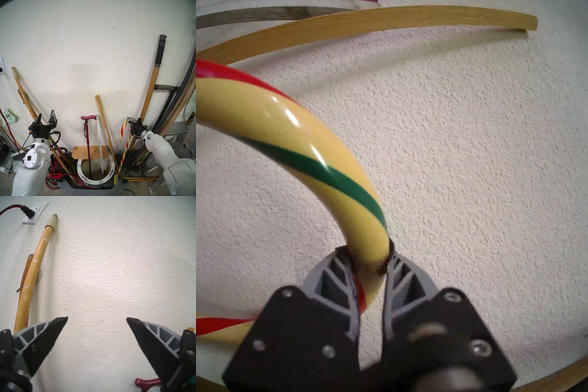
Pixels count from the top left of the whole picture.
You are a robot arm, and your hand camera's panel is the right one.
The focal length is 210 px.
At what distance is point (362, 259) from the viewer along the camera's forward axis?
4.03 inches

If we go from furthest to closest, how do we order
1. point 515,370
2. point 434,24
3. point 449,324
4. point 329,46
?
point 329,46 → point 434,24 → point 515,370 → point 449,324

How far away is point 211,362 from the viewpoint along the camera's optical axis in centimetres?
14.0

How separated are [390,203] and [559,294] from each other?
0.173m

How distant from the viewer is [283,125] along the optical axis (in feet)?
0.208

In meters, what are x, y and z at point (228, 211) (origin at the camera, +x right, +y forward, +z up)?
(-0.153, 0.167, -0.014)

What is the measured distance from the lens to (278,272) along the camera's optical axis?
160 millimetres

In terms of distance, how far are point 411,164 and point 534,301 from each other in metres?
0.159

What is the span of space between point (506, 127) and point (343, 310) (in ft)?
0.658

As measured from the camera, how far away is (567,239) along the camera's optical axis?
17.1 centimetres

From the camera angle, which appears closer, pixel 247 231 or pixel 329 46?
pixel 247 231

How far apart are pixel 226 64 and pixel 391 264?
203 mm

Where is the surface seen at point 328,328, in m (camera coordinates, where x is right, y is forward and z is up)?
(-0.020, 0.059, -0.042)

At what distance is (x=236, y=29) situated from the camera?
206 millimetres

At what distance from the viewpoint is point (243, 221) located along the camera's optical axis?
166 mm

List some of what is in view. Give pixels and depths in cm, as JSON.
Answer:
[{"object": "stick", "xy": [288, 121], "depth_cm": 6.4}]

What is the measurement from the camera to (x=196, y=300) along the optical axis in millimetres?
151
